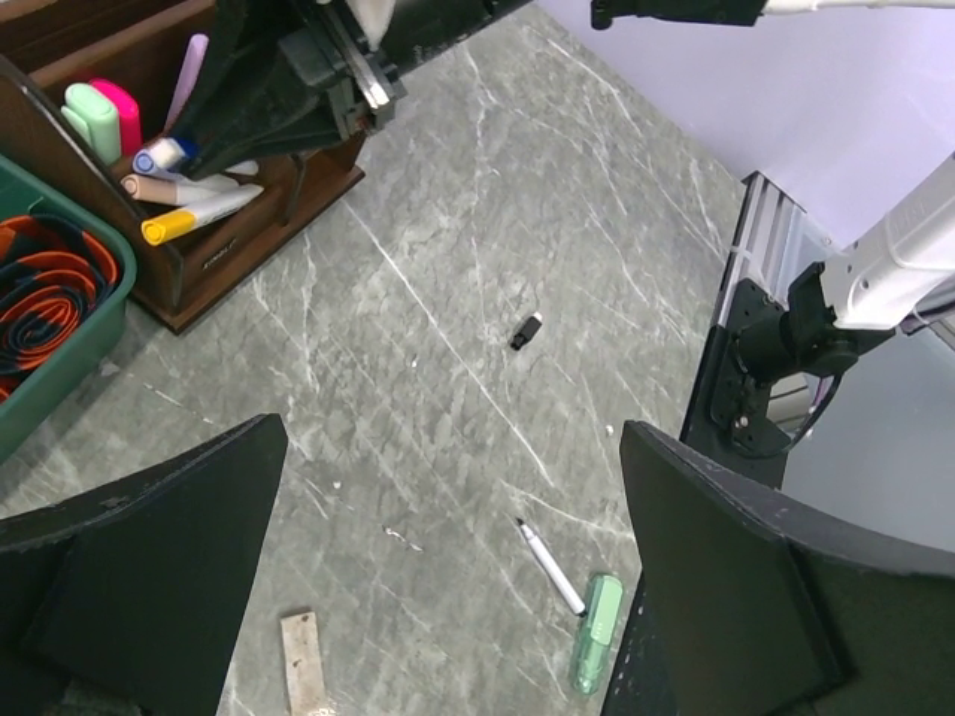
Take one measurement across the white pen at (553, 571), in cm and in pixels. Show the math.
Actual size ≈ 8.8 cm
Endpoints: (518, 520), (584, 615)
Size in the image = √((584 - 518)² + (615 - 520)²) = 116 px
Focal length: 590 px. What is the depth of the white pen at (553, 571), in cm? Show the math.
Distance = focal length · actual size / size in the image = 590 · 8.8 / 116 = 44.8 cm
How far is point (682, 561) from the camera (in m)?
0.104
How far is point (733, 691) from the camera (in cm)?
8.4
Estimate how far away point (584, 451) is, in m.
0.498
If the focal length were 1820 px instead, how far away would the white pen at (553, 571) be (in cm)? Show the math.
Distance = focal length · actual size / size in the image = 1820 · 8.8 / 116 = 138.1 cm
